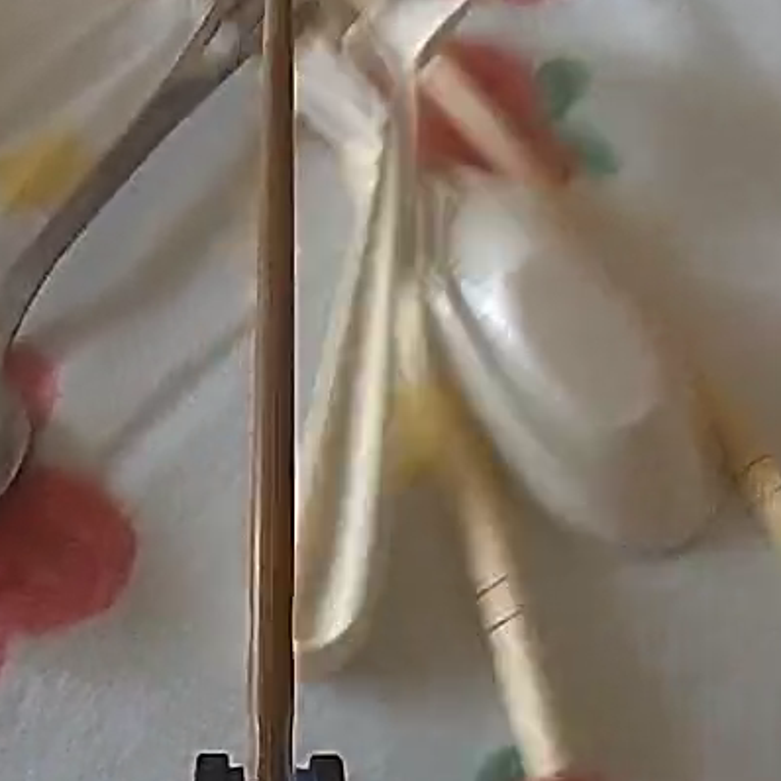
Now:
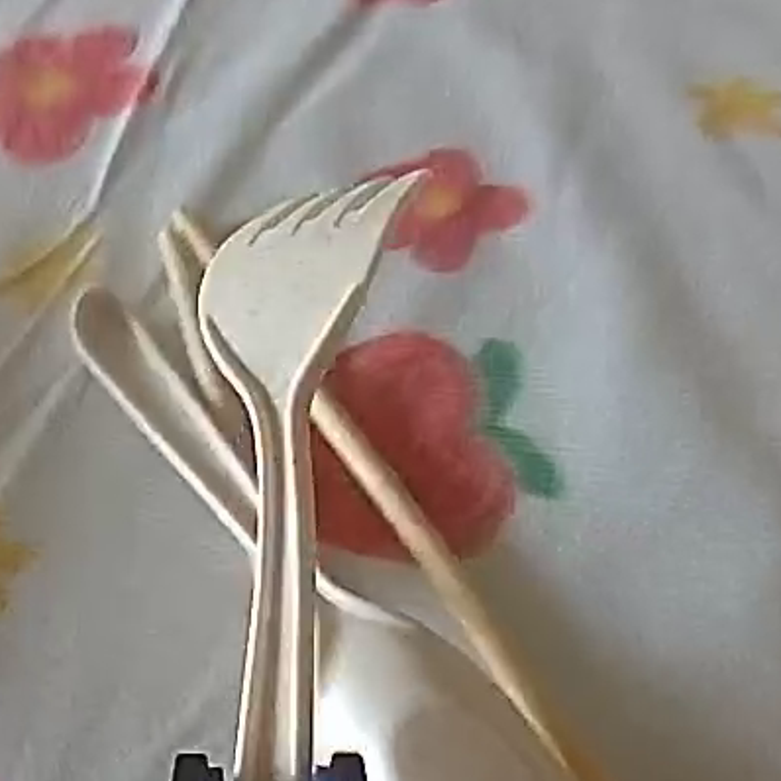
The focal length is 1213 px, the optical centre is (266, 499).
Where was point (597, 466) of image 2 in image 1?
[655, 156]
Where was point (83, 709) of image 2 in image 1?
[147, 290]
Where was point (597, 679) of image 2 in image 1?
[655, 313]
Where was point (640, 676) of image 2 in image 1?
[695, 316]
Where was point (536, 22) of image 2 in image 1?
out of view
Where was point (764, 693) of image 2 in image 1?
out of view
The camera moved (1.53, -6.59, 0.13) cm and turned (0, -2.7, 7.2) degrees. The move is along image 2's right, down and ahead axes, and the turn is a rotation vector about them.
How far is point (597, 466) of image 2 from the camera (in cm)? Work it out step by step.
In image 1: (655, 156)
Lens distortion: too large to triangulate
Depth ~ 20.3 cm
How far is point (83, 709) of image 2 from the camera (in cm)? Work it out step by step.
In image 1: (147, 290)
Lens distortion: small
Without the rotation = (147, 290) rotated by (0, 2.7, -7.2) degrees = (179, 304)
Parallax in y = 304 - 709 = -405 px
Pixels from centre = 304 - 499 = -195 px
Depth = (focal length * move down - pixels from centre * move ahead) / parallax = (1213 * (-6.59) - (-195) * 0.13) / (-405) = (-7993.67 - (-25.35)) / (-405) = -7968.32 / (-405) = 19.7 cm
